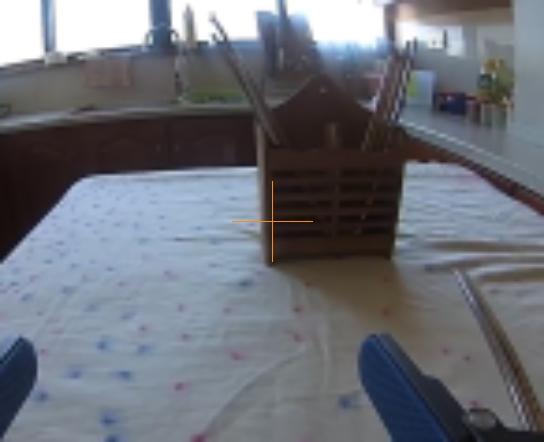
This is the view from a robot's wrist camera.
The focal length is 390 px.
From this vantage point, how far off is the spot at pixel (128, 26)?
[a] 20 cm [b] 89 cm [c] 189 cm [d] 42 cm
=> c
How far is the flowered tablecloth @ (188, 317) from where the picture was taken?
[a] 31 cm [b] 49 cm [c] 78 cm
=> a
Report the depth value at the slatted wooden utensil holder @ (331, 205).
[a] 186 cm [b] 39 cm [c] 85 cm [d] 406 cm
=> b
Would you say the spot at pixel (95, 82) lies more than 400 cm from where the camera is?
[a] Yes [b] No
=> b
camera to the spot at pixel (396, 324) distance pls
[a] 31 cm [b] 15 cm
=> a
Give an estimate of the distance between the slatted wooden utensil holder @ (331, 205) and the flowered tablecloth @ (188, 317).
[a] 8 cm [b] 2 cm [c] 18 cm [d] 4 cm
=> c
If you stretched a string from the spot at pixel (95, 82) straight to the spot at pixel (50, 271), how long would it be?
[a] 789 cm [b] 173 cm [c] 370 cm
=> b
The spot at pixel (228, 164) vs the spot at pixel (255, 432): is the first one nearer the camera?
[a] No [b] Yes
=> a
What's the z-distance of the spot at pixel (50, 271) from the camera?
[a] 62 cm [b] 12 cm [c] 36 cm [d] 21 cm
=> c
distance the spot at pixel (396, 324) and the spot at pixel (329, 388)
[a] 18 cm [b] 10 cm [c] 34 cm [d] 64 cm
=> b
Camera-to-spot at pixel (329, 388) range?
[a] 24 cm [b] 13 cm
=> a
